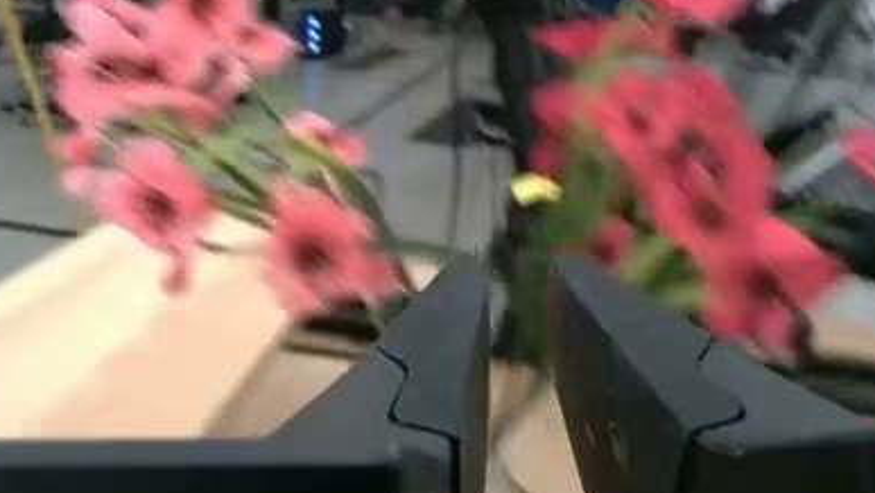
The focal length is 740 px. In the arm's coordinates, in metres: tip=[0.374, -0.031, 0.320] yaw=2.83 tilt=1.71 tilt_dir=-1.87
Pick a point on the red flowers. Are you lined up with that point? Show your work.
Red flowers: pixel (236, 161)
Where the gripper would land if lowered vertically: below the picture
Gap right in the picture ≈ -0.081 m
Gap up in the picture ≈ 0.146 m
Picture right, in the arm's axes = (cos(yaw), sin(yaw)) = (cos(2.83), sin(2.83)) = (-0.952, 0.307)
Picture up, in the arm's axes = (-sin(yaw), cos(yaw)) = (-0.307, -0.952)
Move = gap right · picture right + gap up · picture up = -0.081 · (-0.952, 0.307) + 0.146 · (-0.307, -0.952) = (0.032, -0.164) m
New position = tip + move = (0.374, -0.031) + (0.032, -0.164) = (0.406, -0.195) m
Length of the move = √(0.032² + (-0.164)²) = 0.167 m
Lined up (within 0.02 m)? 0.167 ≥ 0.02, so no
